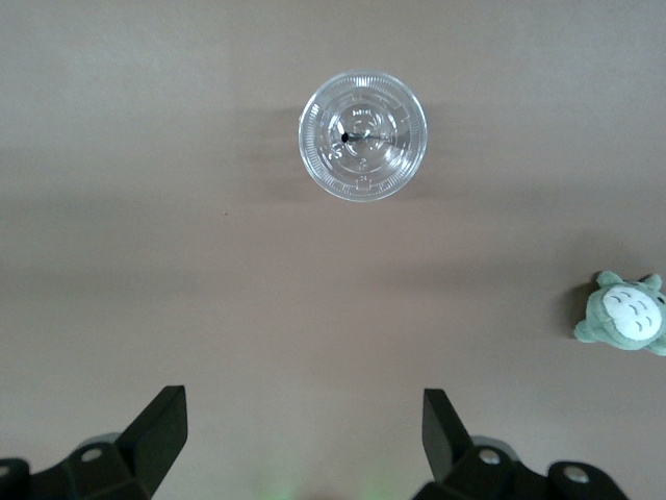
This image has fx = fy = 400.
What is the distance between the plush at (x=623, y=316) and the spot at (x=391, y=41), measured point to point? 15.5 inches
